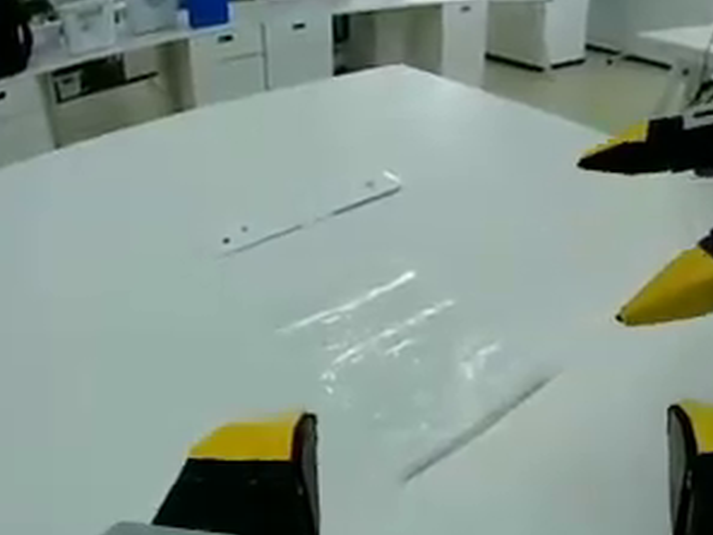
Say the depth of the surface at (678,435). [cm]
8.6

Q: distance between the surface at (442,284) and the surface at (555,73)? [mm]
4223

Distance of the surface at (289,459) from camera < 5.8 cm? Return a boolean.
False

